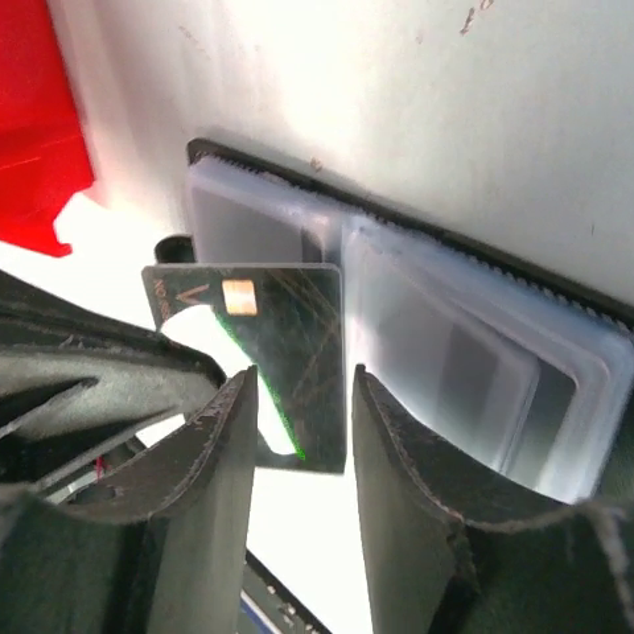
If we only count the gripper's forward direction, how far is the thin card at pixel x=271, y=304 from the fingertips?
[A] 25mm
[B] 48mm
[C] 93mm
[A]
